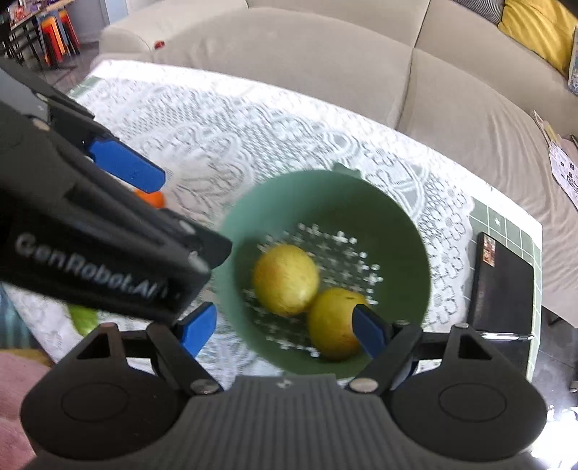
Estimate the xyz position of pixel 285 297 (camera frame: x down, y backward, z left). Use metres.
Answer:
(0.047, -0.236, -0.001)

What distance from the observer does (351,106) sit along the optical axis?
0.489 meters

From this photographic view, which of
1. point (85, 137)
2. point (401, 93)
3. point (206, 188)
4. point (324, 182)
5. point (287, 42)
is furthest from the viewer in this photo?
point (287, 42)

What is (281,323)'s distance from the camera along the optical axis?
0.276 m

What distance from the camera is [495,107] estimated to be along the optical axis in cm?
55.6

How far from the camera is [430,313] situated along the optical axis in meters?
0.293

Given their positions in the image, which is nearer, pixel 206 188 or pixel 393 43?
pixel 206 188

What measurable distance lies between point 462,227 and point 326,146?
251 mm

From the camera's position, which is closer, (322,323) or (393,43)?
(322,323)

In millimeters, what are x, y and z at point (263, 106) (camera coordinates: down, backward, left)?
(-247, -444, 37)

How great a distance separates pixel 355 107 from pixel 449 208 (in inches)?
10.82

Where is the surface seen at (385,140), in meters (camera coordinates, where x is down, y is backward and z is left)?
(-0.180, -0.428, -0.177)

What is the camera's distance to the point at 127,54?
24.17 inches

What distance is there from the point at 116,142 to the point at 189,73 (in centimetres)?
51.9

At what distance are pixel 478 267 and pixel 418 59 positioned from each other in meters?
0.737

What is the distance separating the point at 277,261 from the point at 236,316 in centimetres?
6.1

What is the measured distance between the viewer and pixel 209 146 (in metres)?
0.388

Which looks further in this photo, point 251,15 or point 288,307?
point 251,15

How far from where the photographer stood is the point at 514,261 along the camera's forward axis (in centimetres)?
32.1

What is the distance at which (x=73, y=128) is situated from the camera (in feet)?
0.304

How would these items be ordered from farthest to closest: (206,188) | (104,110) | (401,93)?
1. (401,93)
2. (104,110)
3. (206,188)

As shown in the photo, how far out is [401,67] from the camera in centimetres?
61.3

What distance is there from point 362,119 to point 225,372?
18.15 inches
